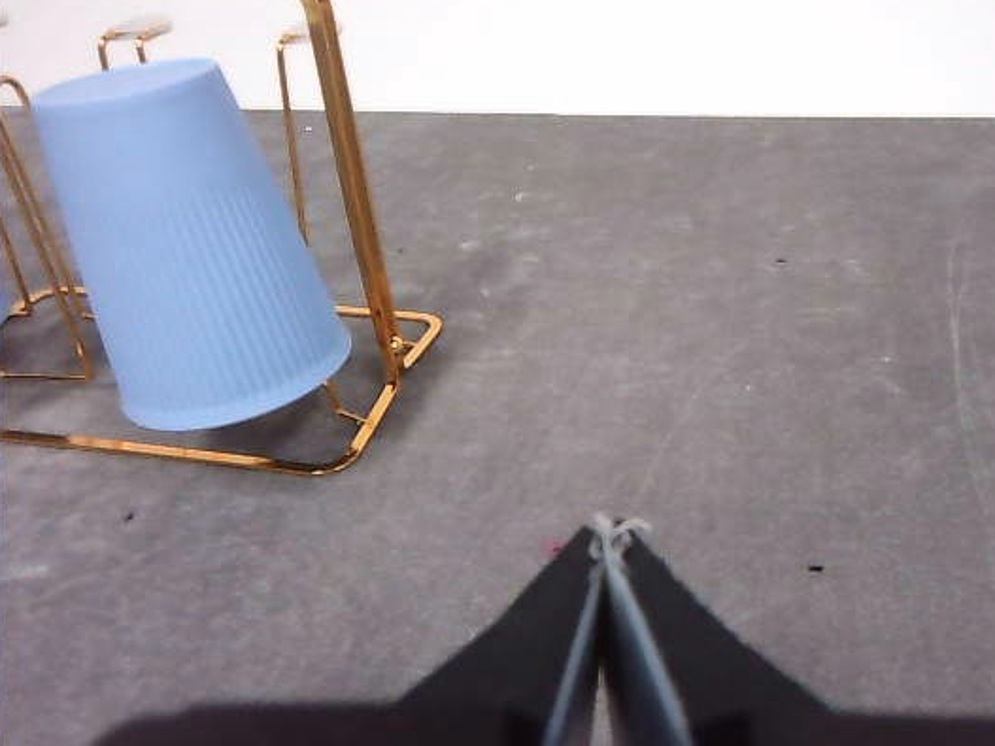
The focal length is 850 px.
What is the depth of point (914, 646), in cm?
26.1
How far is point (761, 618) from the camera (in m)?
0.271
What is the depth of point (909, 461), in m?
0.334
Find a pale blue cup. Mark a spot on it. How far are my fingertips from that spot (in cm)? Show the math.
Where the fingertips would meet: at (620, 585), depth ~ 12.3 cm
Pale blue cup: at (218, 322), depth ~ 27.8 cm
Ahead = object depth - fingertip depth = 27.8 - 12.3 = 15.5 cm
Right of the fingertips ~ -12.9 cm
Down from the fingertips ~ -4.9 cm
Straight-line distance = sqrt(ahead**2 + right**2 + down**2) = sqrt(15.5**2 + (-12.9)**2 + (-4.9)**2) = 20.8 cm
